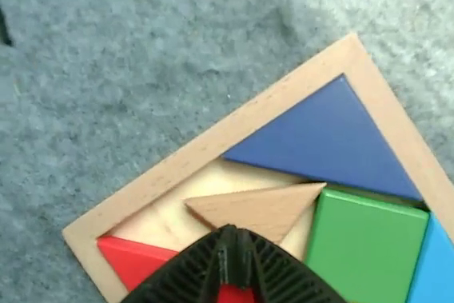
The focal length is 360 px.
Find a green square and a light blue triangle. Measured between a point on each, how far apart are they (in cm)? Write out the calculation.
Green square: at (368, 249), depth: about 12.0 cm
Light blue triangle: at (452, 292), depth: about 12.0 cm
Difference across the image: about 3.1 cm
Depth difference = 12.0 - 12.0 = 0.0 cm
Straight-line distance = sqrt(difference across the image^2 + depth difference^2) = sqrt(3.1^2 + 0.0^2) = 3.1 cm
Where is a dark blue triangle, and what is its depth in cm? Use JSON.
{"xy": [320, 144], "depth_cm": 11.8}
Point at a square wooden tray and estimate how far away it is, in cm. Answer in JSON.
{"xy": [201, 147], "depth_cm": 12.2}
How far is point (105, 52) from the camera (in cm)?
12.7
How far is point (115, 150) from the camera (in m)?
0.132
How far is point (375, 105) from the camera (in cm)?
11.6
